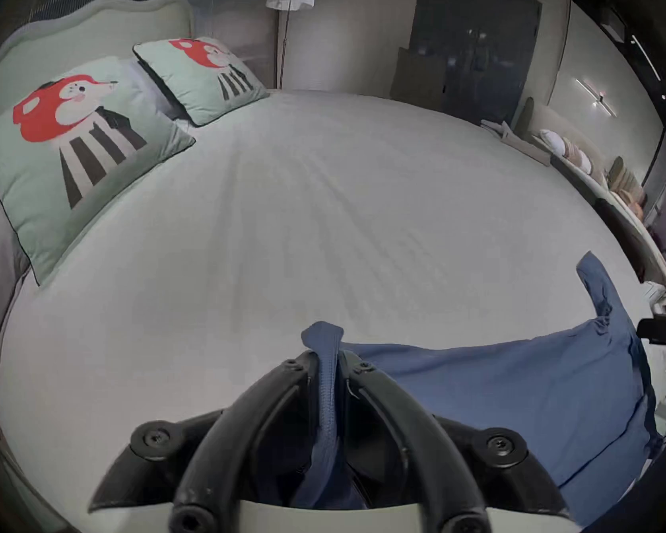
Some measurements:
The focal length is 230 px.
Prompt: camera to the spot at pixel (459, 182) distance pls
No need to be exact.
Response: About 34cm from the camera.

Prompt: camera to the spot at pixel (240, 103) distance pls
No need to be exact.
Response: About 57cm from the camera.

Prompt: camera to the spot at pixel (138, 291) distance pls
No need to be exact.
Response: About 17cm from the camera.

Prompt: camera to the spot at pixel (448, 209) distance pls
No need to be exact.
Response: About 28cm from the camera.

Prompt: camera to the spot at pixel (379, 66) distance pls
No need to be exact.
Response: About 166cm from the camera.

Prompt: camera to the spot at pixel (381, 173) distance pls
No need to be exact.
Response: About 33cm from the camera.

